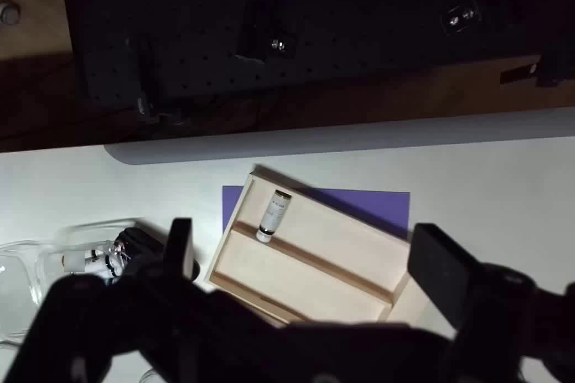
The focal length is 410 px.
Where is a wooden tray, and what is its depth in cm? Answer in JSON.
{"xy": [325, 275], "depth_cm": 58.1}
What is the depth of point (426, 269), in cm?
14.9
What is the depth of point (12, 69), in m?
1.520
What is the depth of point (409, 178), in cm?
53.9
